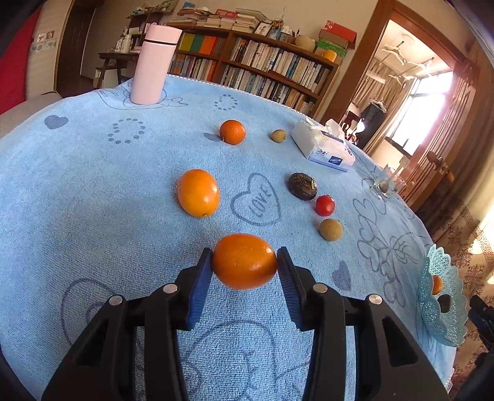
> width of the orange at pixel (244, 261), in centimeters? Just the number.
3.9
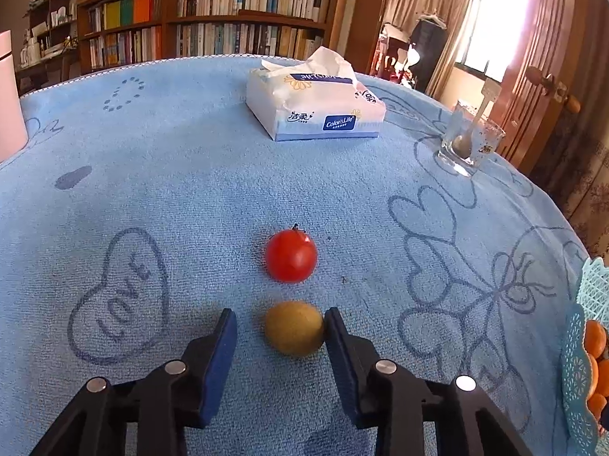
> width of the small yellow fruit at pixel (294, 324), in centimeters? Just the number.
2.5
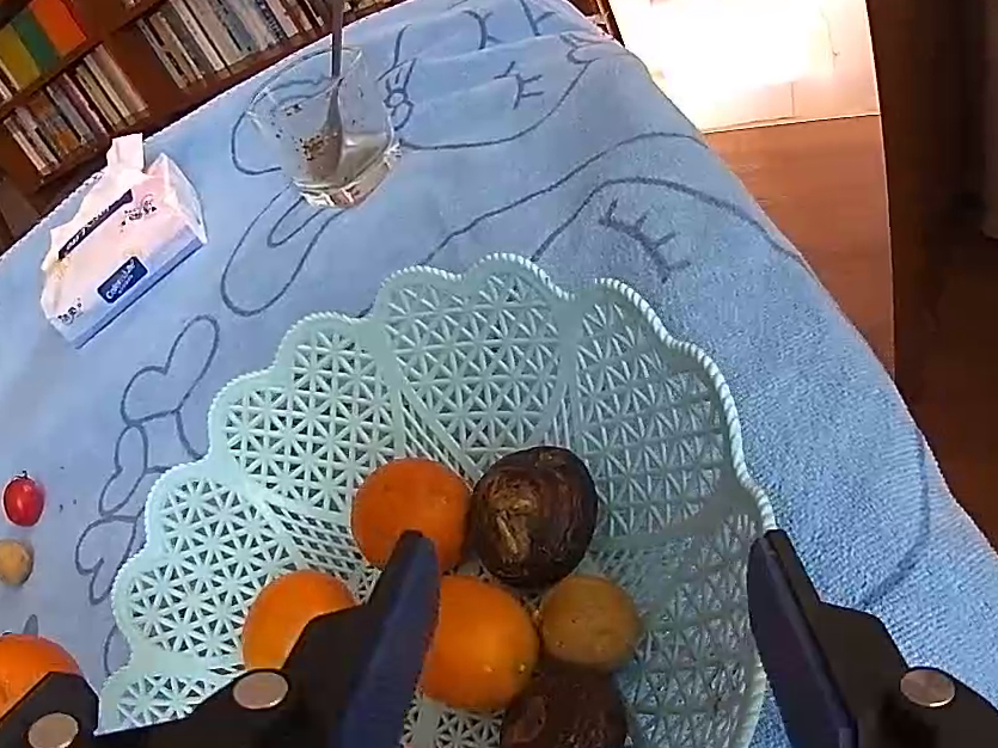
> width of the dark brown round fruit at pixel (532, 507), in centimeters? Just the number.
3.7
